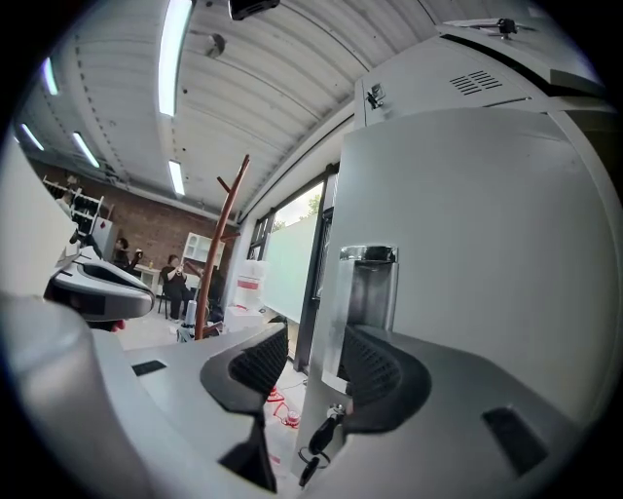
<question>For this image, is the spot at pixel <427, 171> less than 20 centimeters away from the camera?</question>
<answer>Yes</answer>
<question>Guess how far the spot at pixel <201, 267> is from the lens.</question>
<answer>About 356.4 centimeters</answer>
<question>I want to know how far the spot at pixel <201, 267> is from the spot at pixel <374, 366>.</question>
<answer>About 479.0 centimeters</answer>
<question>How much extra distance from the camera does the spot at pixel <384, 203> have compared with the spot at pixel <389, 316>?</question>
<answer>About 2.2 centimeters</answer>
